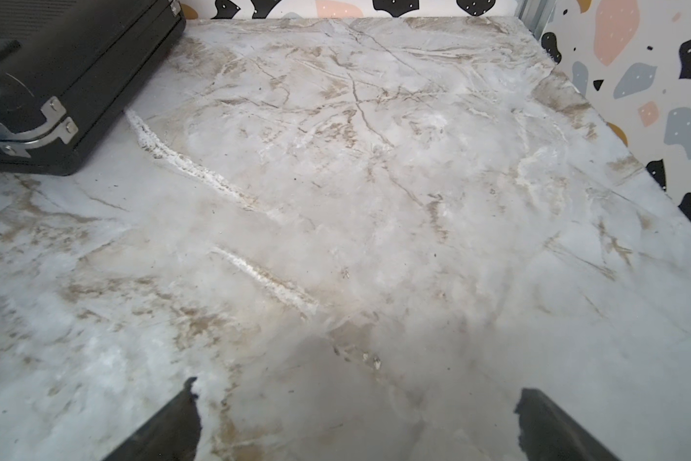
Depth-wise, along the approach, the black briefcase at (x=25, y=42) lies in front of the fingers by 14.4 cm.
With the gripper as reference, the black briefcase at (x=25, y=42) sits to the left.
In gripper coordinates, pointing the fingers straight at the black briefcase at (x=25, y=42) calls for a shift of 19.2 cm left and 8.9 cm up.
